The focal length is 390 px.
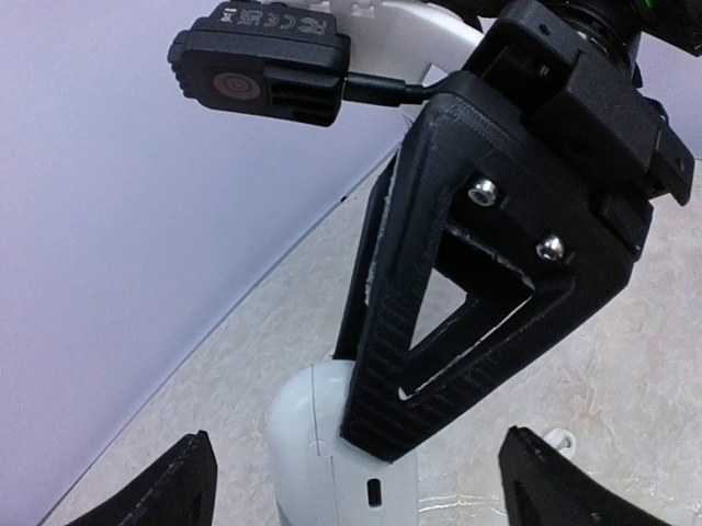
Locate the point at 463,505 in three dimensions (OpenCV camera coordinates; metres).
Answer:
(0.085, 0.186, 0.249)

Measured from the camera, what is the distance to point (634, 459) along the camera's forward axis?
0.677 ft

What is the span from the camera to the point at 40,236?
40.5 centimetres

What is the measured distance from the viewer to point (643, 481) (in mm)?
191

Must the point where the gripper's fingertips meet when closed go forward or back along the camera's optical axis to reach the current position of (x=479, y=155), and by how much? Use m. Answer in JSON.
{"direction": "back", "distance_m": 0.019}

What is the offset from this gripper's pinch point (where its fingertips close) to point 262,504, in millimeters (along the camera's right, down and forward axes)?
(-88, 183, 225)

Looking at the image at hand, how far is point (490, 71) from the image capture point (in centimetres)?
7.8

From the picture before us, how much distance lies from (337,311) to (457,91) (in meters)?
0.41

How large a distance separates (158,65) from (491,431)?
23.67 inches

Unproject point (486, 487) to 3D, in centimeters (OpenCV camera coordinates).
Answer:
(10.3, 17.2, 25.2)

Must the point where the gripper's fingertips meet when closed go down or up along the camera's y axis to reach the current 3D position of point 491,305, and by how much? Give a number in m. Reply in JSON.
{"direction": "up", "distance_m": 0.039}

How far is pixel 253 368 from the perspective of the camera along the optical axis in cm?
46.9

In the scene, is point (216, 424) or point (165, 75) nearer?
point (216, 424)

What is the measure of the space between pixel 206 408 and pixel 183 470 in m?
0.43

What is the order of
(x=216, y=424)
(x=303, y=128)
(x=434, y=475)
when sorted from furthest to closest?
(x=303, y=128) > (x=216, y=424) > (x=434, y=475)

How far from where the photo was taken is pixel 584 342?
0.976 feet

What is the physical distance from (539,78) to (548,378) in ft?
0.95

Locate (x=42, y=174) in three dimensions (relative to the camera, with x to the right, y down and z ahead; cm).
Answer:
(-41.1, -11.8, 39.0)

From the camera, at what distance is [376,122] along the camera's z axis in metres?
0.74

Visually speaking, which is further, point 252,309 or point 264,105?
point 252,309

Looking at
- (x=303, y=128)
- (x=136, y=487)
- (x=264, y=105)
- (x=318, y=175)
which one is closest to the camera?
(x=136, y=487)

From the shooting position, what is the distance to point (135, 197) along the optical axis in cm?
48.6

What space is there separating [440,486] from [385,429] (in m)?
0.24

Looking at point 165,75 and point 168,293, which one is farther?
point 168,293

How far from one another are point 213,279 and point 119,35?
1.332 feet

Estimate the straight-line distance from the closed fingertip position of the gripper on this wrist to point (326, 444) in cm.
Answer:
1.4

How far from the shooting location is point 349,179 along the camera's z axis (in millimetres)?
729
